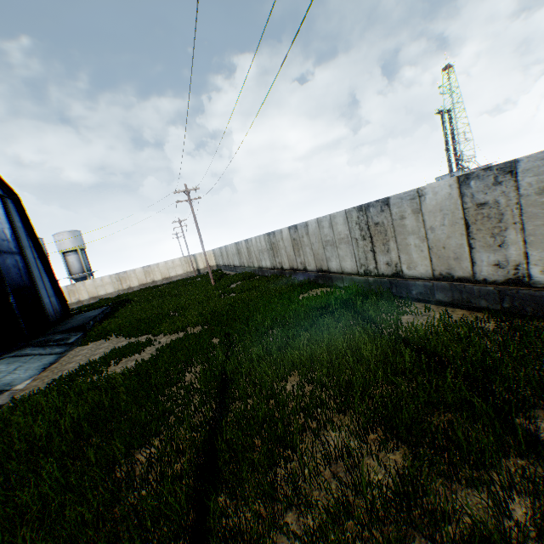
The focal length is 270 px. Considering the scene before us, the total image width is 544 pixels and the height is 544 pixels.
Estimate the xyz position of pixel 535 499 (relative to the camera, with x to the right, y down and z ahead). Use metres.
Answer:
(2.86, 2.48, 2.96)

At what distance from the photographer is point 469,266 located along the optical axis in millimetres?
7508

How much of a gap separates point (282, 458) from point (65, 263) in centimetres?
5559

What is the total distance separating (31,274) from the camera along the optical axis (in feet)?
67.9

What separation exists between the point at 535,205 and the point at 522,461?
17.1ft

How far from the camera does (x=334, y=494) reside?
356 cm

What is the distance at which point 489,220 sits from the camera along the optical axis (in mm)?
6758

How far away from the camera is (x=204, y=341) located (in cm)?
1033

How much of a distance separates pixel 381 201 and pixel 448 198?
248cm

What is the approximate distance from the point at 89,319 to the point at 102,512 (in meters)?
20.8

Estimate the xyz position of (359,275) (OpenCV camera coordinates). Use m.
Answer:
(3.89, 0.17, 12.03)

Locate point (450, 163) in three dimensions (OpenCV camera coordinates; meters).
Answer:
(49.46, -29.96, 75.19)

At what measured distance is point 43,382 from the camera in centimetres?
1088

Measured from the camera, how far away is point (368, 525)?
115 inches

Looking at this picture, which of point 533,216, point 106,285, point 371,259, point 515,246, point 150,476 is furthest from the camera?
point 106,285

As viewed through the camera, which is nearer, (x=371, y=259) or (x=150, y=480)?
(x=150, y=480)

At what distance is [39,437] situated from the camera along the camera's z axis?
623cm

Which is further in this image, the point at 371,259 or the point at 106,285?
the point at 106,285

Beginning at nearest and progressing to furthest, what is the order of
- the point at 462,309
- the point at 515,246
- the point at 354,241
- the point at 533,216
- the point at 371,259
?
the point at 533,216 < the point at 515,246 < the point at 462,309 < the point at 371,259 < the point at 354,241

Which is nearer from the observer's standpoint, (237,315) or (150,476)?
(150,476)

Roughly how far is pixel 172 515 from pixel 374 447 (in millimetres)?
2922

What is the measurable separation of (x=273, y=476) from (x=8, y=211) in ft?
87.1

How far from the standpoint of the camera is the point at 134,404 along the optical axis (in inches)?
269
